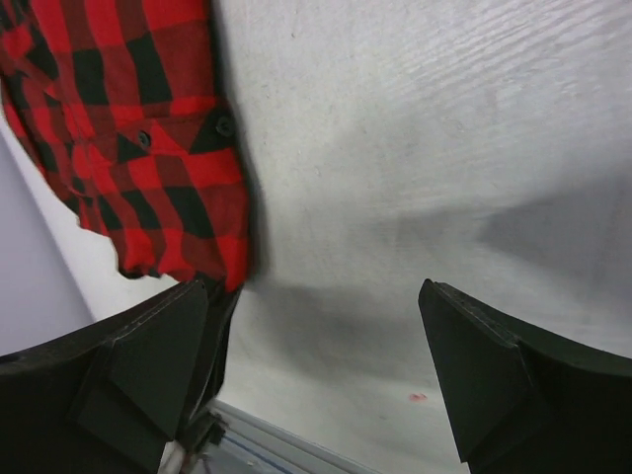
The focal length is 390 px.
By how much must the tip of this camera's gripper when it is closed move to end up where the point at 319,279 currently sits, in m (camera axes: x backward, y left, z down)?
(-0.094, -0.006, 0.009)

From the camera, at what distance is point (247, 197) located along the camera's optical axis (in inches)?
9.77

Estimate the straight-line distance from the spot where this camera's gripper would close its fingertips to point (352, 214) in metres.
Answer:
0.067

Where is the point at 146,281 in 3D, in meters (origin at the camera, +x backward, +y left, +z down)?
(-0.465, 0.201, 0.056)

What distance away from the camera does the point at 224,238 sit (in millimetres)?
265

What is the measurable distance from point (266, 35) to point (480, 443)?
0.646ft

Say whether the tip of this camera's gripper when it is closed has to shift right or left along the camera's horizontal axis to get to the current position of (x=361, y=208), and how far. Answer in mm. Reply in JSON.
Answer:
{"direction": "right", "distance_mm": 27}

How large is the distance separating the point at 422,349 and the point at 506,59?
0.468 feet

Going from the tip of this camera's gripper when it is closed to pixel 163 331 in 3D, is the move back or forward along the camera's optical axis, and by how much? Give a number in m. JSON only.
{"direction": "back", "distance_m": 0.042}

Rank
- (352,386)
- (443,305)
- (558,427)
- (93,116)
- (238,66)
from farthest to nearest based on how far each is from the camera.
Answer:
1. (93,116)
2. (352,386)
3. (238,66)
4. (443,305)
5. (558,427)

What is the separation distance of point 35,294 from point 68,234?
171 mm

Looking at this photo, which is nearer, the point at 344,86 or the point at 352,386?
the point at 344,86

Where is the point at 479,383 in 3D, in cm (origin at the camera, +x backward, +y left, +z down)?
(-9.7, -4.2, 3.7)

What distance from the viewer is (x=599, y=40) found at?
0.113m

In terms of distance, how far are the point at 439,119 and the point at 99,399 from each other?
144mm

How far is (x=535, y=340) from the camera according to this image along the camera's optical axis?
0.086m

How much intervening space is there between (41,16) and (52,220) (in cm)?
48.3

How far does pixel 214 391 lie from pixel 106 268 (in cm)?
39.0

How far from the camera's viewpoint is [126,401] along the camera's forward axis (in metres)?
0.087

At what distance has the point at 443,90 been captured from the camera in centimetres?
14.9

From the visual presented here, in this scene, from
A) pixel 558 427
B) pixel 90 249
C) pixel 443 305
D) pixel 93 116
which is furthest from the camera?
pixel 90 249

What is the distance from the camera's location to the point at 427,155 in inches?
6.47

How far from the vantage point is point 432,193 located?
0.169m

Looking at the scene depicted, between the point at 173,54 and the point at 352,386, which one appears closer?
the point at 173,54

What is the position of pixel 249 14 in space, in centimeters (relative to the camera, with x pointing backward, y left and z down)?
(-20.0, 3.4, -11.5)

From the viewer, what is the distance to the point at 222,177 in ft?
0.782

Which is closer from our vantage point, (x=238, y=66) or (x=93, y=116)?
(x=238, y=66)
